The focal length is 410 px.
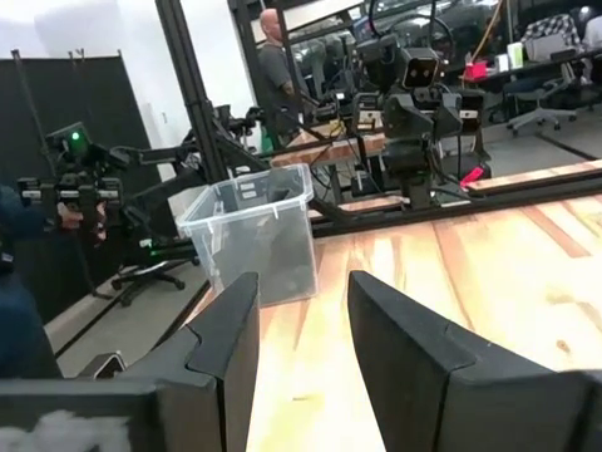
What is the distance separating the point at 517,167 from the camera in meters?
3.549

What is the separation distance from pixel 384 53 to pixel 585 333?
0.429 m

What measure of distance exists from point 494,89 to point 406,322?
4.875 m

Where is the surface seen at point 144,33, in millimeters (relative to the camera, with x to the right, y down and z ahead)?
(-1342, -1653, 3393)

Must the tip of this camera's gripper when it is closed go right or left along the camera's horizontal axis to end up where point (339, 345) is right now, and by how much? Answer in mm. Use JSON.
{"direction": "right", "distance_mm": 39}

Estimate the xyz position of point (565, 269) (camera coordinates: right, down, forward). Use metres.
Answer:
(0.310, 0.051, 0.500)

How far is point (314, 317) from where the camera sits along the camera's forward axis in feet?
1.719

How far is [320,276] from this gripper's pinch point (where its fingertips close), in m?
0.526

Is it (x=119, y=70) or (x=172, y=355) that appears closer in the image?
(x=172, y=355)

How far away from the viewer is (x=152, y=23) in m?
3.380

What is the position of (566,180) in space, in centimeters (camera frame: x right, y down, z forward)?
(45.5, -7.9, 73.0)

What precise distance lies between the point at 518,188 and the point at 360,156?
3.412ft

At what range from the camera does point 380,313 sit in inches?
3.30

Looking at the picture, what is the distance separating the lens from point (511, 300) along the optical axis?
1.533 ft

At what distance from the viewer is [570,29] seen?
3.878 meters

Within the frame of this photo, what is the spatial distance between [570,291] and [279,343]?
0.325 metres

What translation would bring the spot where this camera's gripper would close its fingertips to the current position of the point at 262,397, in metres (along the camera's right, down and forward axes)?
(-0.041, 0.151, 0.292)

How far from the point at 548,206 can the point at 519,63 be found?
3.919m

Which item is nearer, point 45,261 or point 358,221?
point 358,221

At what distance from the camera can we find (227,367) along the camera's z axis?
0.061 metres

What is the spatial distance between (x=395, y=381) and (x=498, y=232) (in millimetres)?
622

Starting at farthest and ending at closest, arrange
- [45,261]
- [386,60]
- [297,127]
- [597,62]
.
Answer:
[597,62] > [45,261] > [297,127] > [386,60]

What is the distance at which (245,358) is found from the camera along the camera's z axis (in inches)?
3.07

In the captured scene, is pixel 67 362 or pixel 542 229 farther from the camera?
pixel 67 362

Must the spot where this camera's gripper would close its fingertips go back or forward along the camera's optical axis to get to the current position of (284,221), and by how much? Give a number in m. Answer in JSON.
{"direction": "forward", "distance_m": 0.411}

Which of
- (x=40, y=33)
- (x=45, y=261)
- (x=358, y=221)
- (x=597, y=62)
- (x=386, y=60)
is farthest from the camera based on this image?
(x=597, y=62)

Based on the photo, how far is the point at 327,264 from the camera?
2.184 feet
